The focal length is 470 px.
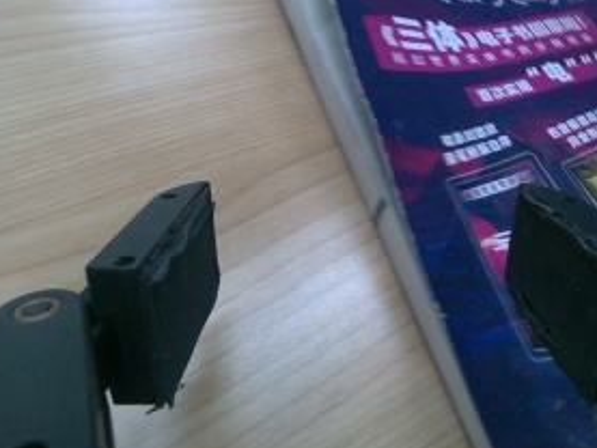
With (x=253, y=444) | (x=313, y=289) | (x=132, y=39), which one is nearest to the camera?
(x=253, y=444)

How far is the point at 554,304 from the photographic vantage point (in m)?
0.082

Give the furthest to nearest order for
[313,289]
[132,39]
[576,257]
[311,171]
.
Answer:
1. [132,39]
2. [311,171]
3. [313,289]
4. [576,257]

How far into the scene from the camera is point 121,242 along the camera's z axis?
78 millimetres

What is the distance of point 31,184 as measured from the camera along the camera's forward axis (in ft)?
0.471

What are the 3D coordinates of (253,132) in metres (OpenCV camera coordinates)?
(-0.015, -0.032, 0.162)

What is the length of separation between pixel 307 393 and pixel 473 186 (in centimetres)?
7.9

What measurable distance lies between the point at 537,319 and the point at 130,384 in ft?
0.245

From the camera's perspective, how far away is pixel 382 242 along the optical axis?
0.143 meters

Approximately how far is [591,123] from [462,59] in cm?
5.4

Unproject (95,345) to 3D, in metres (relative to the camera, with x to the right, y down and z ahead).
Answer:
(-0.030, 0.018, 0.071)

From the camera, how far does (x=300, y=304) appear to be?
0.425ft

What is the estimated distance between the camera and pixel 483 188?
0.142 metres

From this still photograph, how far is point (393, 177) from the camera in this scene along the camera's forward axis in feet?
0.437

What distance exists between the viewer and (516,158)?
0.152 meters

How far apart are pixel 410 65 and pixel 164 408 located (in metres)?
0.131

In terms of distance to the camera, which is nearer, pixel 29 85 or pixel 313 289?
pixel 313 289

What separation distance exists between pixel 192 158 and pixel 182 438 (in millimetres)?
84

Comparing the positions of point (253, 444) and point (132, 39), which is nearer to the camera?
point (253, 444)

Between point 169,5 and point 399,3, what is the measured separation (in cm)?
9.5

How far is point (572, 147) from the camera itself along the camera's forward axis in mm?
157

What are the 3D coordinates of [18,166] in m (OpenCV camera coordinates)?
(-0.084, -0.017, 0.147)

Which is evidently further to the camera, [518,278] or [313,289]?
[313,289]
